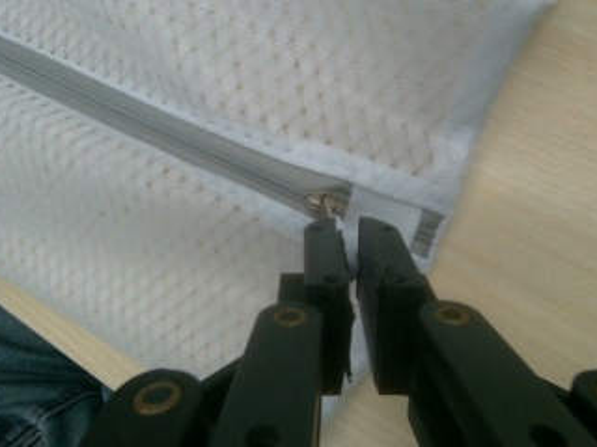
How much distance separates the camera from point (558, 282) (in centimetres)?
12.7

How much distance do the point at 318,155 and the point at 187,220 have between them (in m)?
0.056

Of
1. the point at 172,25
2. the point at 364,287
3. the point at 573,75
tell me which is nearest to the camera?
the point at 364,287

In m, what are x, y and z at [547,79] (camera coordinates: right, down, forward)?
(0.080, -0.047, 0.127)

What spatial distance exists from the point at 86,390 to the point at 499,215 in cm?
28.9

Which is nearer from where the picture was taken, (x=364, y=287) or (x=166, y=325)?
(x=364, y=287)

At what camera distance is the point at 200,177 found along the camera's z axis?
0.155m

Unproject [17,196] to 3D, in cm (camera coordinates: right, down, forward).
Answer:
(-12.2, -1.2, 17.9)

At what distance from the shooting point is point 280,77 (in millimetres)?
151

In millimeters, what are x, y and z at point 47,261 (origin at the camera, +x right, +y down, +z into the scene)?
(-109, 17, 178)

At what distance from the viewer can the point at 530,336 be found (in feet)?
0.425

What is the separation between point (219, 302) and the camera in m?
0.155

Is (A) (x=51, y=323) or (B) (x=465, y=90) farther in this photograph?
(A) (x=51, y=323)

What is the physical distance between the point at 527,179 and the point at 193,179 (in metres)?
0.117

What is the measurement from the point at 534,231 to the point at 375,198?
2.07 inches

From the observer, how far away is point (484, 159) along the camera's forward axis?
133mm

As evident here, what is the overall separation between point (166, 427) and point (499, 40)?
0.143 m

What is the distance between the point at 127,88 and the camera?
6.65 inches

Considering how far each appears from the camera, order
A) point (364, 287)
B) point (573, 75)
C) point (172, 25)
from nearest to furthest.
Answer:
point (364, 287)
point (573, 75)
point (172, 25)

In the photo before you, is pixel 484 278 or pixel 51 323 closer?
pixel 484 278

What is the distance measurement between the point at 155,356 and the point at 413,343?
0.123 meters

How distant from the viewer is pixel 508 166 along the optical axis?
0.430 feet

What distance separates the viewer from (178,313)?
0.526 ft
